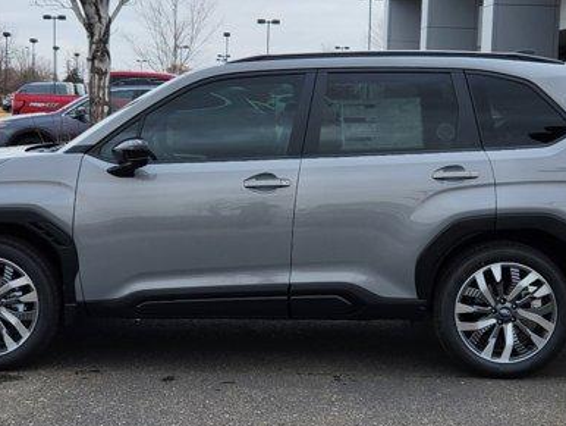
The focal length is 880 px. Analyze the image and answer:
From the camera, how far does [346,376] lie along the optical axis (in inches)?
198

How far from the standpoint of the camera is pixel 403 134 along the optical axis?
4931 mm

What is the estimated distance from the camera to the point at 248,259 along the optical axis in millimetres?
4783

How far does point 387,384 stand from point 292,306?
691mm

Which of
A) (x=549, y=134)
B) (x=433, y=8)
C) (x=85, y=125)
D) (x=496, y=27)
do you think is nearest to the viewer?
(x=549, y=134)

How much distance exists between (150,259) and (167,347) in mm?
1012

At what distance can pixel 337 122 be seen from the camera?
493 cm

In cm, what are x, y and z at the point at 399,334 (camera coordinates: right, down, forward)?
(79, 82, 601)

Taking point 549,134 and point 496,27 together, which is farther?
point 496,27

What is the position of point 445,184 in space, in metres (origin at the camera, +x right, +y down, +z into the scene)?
(0.88, -0.16, 4.81)

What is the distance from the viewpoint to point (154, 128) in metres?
4.91

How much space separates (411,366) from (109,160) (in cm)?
213

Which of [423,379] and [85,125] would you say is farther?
[85,125]

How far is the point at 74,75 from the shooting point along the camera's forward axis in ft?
227

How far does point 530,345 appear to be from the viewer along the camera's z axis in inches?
195

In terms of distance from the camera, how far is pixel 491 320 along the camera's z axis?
16.1 ft

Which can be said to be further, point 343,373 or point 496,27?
point 496,27

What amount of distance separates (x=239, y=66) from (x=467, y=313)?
6.17 ft

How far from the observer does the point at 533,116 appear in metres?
4.98

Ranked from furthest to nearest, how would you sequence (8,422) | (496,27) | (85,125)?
(496,27) > (85,125) > (8,422)

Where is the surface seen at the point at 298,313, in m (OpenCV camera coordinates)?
(0.08, 0.55, 4.84)

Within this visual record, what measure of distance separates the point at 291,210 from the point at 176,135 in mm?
780

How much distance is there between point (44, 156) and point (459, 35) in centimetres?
2429
